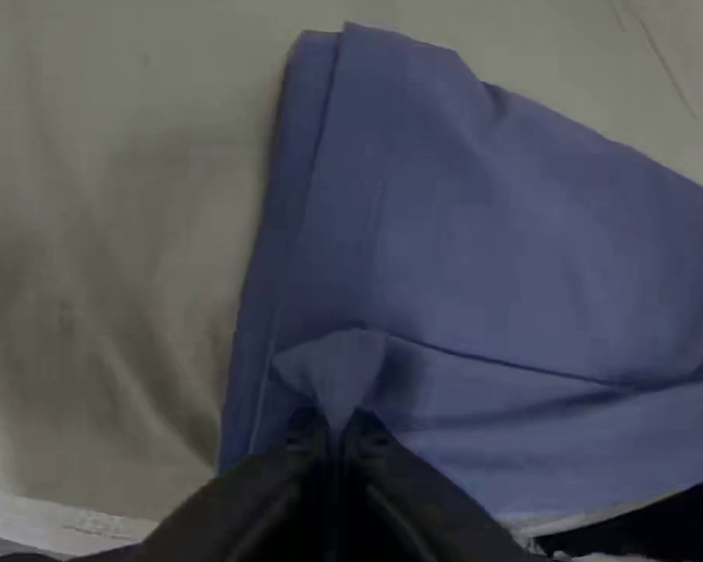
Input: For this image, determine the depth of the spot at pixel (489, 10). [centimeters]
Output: 17.9 centimeters
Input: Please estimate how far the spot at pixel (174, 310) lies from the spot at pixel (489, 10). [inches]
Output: 7.6 inches
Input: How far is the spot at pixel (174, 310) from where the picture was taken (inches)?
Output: 4.4 inches
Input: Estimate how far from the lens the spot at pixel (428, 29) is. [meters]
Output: 0.162 meters
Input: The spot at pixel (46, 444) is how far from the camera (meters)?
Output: 0.095 meters
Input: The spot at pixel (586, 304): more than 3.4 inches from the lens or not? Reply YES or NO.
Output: YES
